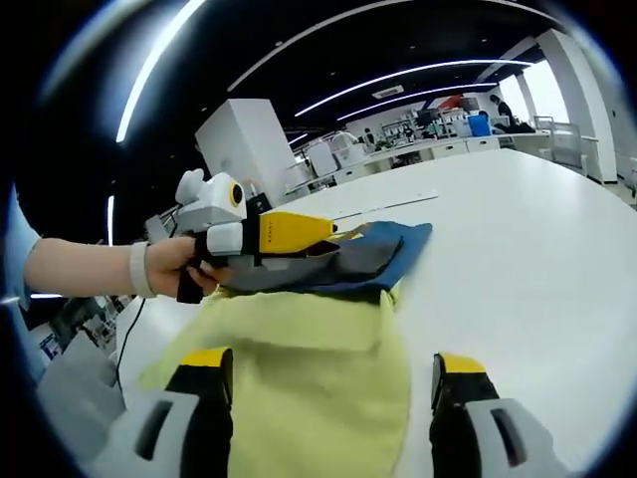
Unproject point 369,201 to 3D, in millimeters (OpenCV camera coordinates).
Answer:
(102, -137, 520)

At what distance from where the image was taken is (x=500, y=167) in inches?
15.63

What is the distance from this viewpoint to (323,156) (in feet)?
7.52

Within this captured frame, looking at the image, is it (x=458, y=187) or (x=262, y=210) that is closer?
(x=458, y=187)

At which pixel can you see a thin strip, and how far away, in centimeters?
(388, 207), 42.7 centimeters

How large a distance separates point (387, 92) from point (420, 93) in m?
1.08

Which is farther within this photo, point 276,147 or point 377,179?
point 276,147

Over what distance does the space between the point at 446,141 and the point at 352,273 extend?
234.6 cm

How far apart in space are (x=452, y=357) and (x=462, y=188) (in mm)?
403

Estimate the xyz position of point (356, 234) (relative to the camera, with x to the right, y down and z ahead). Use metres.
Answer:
(0.043, -0.033, 0.334)

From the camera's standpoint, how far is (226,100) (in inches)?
84.16

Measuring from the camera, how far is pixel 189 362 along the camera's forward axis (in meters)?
0.07

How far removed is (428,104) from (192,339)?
726.0 cm

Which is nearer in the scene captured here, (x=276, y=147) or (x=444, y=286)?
(x=444, y=286)

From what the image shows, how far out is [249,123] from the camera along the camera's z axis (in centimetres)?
241.0

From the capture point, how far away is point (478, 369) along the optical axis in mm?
64

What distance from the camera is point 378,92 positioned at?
175.05 inches

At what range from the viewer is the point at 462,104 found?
3.16 metres
